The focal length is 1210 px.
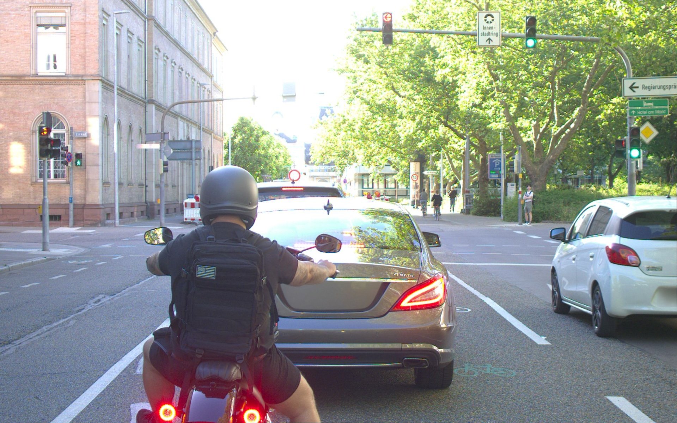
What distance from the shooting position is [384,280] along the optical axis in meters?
8.13

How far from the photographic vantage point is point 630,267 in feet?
38.3

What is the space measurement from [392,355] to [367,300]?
40cm

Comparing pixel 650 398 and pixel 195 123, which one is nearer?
pixel 650 398

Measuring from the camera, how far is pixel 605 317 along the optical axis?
12.6 meters

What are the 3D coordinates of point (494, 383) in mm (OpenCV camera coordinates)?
(1244, 1381, 9523)

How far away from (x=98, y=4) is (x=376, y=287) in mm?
42277

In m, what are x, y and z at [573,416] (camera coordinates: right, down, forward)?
(1.62, 1.42, 8.25)

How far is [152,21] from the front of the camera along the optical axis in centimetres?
5942

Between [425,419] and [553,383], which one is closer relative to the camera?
[425,419]

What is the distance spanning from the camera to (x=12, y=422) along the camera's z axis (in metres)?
8.16

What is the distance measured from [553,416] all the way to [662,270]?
3.84m

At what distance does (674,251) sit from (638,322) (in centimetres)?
76

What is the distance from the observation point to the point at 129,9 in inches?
2100

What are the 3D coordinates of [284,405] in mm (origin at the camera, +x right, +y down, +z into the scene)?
(-222, 850, 5222)

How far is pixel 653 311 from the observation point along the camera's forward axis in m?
11.6

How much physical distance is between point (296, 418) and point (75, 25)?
4543cm

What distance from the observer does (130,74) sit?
53943 mm

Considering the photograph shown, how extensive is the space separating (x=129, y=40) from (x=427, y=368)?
1867 inches

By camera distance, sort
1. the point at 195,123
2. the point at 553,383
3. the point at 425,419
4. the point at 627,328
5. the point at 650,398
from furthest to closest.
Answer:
the point at 195,123 → the point at 627,328 → the point at 553,383 → the point at 650,398 → the point at 425,419

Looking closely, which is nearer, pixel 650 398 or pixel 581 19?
pixel 650 398

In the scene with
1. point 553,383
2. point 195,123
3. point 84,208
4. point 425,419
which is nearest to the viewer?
point 425,419

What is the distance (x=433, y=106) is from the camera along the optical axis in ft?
240
